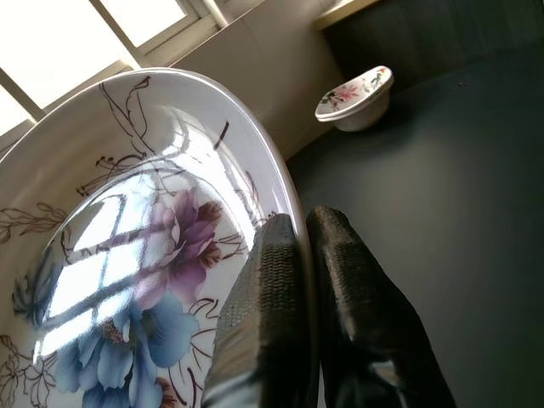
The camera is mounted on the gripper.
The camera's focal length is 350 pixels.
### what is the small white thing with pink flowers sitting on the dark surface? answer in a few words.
a small bowl

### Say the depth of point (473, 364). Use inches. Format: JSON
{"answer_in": 8}

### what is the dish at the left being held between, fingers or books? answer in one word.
fingers

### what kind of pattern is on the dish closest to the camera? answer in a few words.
blue and purple flowers

